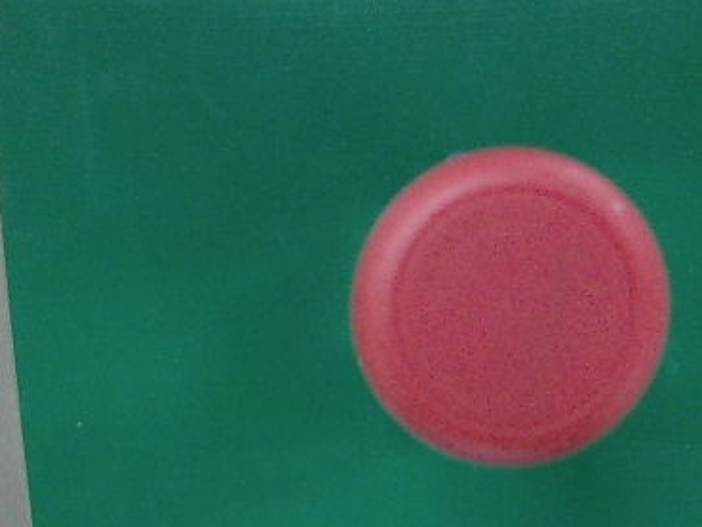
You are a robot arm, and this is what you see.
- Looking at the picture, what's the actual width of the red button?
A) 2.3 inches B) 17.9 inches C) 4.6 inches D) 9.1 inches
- A)
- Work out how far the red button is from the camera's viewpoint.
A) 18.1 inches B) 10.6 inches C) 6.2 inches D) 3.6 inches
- C)
